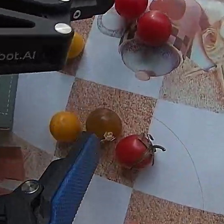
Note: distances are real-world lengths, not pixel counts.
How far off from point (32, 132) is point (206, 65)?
14.4 centimetres

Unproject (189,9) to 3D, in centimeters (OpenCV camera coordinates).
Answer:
(5.2, -7.0, 15.8)

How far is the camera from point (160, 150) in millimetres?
159

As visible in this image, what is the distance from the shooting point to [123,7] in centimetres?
16.0

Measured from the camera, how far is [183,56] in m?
0.157

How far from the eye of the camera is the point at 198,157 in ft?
0.489

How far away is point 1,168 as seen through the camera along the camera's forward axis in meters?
0.211

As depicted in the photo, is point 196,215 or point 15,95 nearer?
point 196,215

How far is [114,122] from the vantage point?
6.27 inches

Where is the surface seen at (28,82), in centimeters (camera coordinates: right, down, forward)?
(-7.3, -2.3, 20.9)

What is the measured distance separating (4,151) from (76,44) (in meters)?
0.115

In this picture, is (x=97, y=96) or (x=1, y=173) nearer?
(x=97, y=96)

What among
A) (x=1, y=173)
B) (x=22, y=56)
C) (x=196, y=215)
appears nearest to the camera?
(x=22, y=56)

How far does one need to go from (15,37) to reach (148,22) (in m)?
0.092

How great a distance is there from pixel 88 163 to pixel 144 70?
0.084 meters

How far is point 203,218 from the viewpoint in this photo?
14.4cm

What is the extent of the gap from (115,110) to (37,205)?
0.102m

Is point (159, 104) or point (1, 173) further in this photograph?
point (1, 173)

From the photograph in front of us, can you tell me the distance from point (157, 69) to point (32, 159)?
0.122 m

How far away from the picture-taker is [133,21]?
17.3 centimetres

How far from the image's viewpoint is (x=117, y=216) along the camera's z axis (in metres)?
0.166

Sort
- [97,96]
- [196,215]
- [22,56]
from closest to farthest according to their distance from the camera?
1. [22,56]
2. [196,215]
3. [97,96]

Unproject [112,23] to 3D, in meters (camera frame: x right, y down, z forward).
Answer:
(-0.001, -0.065, 0.180)
